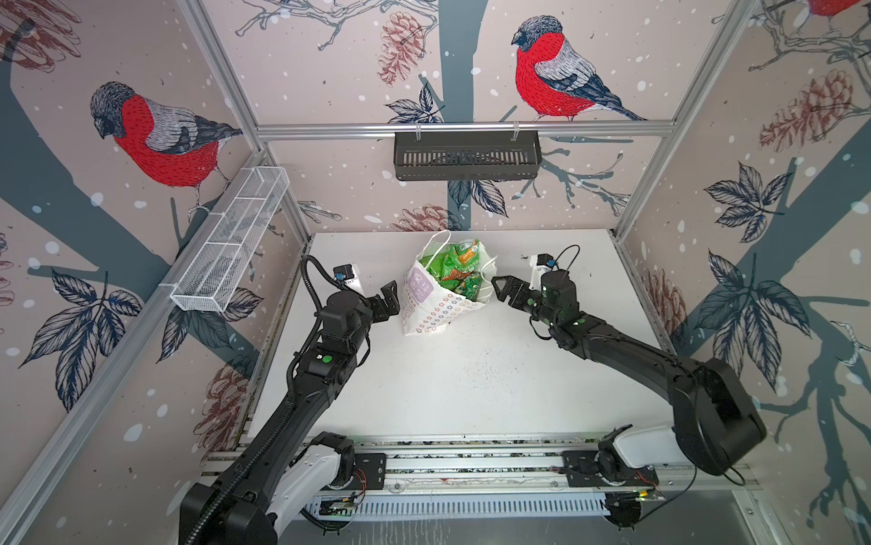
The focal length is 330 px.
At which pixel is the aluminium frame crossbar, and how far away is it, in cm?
(267, 130), 93.5 cm
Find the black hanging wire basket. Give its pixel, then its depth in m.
(441, 156), 1.076 m
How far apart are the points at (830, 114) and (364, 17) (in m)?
0.92
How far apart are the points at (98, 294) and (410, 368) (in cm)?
64.7
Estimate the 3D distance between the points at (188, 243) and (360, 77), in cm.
57.5
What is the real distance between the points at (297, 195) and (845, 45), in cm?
131.3
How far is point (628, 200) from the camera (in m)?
1.16
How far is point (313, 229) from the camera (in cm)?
124.9
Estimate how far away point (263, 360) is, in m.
0.97
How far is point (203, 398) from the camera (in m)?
0.77
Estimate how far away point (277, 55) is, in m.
0.82
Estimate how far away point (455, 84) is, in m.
0.88
